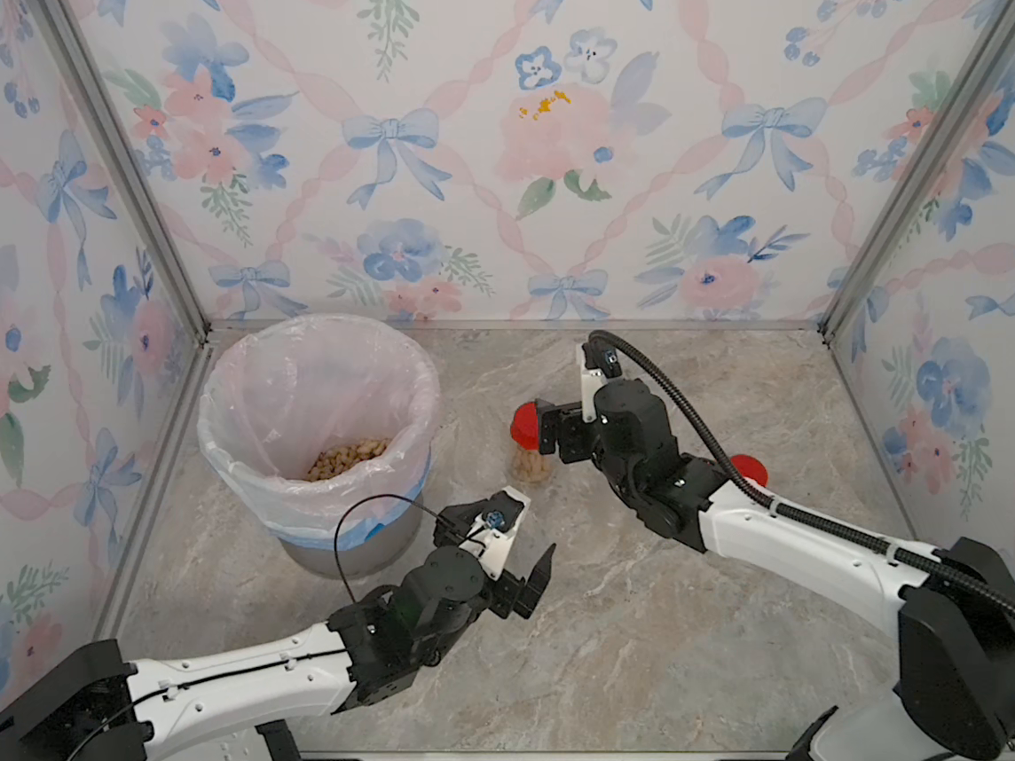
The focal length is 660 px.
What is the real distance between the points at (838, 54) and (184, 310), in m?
1.106
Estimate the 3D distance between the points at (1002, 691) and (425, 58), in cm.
91.1
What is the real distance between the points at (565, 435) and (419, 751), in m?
0.420
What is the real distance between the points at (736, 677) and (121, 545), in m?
0.899
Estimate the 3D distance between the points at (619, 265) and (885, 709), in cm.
80.4
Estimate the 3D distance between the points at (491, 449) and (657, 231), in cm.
46.0
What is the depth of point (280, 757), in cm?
65.8
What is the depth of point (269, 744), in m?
0.658
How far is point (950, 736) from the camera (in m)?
0.465
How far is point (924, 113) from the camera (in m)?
0.954
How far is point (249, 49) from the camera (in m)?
0.889
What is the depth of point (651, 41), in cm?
88.2
